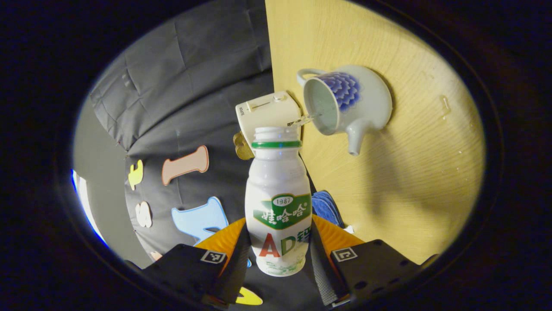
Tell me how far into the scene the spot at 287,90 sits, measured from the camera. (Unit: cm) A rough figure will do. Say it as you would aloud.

Thirty-nine centimetres

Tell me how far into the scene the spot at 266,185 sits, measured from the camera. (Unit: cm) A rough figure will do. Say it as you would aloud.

Nine centimetres

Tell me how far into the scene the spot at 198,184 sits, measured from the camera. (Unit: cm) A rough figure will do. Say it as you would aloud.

Fifty-two centimetres

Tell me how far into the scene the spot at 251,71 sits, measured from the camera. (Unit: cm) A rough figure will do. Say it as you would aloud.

Sixty-nine centimetres

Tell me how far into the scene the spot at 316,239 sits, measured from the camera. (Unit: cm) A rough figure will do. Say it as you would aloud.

Nine centimetres

